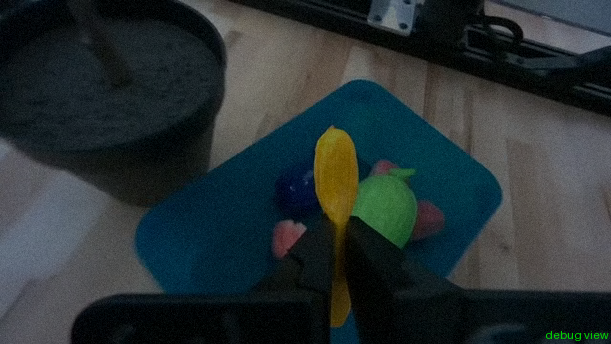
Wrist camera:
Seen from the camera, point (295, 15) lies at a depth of 36.8 cm.
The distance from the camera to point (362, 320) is 7.5 cm.
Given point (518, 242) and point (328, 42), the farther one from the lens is point (328, 42).
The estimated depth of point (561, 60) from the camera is 34.2 cm.
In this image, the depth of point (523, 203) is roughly 28.0 cm.
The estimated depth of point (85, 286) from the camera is 21.3 cm.
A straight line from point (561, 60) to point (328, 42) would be 26.2 cm long.
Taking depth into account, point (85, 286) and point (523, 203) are 36.3 cm apart.
